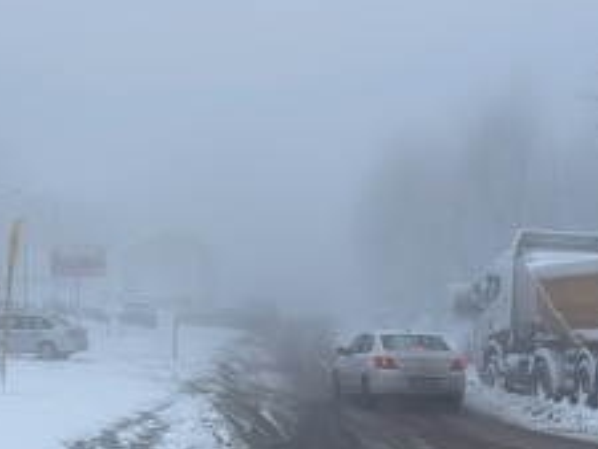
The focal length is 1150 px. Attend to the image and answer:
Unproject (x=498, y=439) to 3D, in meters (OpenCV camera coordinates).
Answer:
(2.97, 3.24, 17.49)

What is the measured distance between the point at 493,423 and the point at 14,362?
19.8 m

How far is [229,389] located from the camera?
28574 millimetres

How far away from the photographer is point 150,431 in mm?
17867

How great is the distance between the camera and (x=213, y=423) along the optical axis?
19.2m

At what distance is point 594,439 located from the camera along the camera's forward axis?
18018 mm

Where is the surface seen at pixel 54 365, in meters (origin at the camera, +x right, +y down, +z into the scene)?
(-7.56, 4.35, 34.99)

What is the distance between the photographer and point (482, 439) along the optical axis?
17436 millimetres

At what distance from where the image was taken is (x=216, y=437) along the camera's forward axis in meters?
17.2

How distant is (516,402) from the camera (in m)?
24.9

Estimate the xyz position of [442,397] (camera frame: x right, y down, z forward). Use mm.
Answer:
(2765, 3373, 22613)

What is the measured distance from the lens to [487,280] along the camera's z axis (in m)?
29.7

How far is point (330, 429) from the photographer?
1878 centimetres
